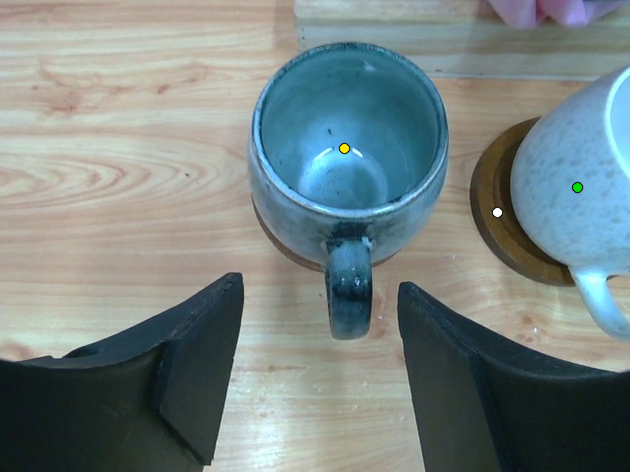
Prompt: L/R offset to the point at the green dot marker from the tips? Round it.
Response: Roughly 11 cm right.

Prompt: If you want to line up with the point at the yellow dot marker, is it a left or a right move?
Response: The answer is right.

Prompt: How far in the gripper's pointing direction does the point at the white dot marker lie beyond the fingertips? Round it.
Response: Approximately 8 cm.

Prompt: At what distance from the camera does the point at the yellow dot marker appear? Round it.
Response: That's 23 cm.

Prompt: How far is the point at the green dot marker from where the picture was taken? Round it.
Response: Estimated at 17 cm.

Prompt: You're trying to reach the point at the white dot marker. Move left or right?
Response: right

